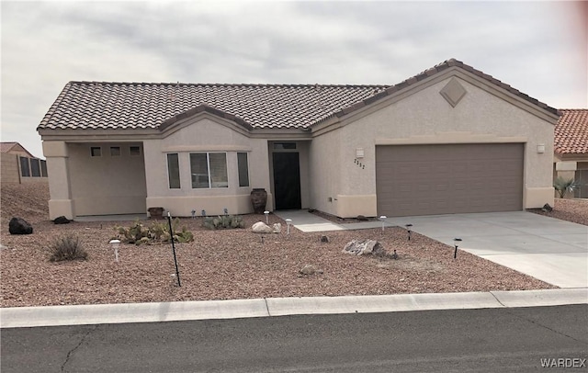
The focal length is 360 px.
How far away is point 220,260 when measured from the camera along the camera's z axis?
23.3 feet

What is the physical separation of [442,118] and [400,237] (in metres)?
5.37

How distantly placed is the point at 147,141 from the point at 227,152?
302 centimetres

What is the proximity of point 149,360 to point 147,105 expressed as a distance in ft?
47.9

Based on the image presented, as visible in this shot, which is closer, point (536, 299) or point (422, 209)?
point (536, 299)

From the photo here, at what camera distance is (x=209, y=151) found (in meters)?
13.9

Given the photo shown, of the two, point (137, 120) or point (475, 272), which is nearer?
point (475, 272)

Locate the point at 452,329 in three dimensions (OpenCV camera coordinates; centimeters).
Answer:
(186, 168, 428)

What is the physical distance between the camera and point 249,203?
14414 millimetres

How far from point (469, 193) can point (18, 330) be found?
42.5 feet

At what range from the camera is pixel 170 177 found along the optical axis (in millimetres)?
13945

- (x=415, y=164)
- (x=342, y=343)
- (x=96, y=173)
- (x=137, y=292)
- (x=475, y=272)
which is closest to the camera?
(x=342, y=343)

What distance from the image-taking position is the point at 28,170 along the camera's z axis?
25688 millimetres

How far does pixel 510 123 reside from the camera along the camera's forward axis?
42.2 feet

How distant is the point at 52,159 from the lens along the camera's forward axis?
43.5 ft

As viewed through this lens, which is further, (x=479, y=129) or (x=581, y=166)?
(x=581, y=166)

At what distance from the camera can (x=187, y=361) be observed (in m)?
3.58

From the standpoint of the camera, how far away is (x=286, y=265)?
6680 mm

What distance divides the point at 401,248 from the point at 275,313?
4.37 metres

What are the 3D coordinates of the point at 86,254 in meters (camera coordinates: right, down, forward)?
(-4.07, 1.34, 7.16)

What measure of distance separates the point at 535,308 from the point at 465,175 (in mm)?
8693

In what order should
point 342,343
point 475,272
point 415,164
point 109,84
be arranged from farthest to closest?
point 109,84, point 415,164, point 475,272, point 342,343

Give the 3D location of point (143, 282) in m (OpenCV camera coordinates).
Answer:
(-2.32, 1.48, 5.64)
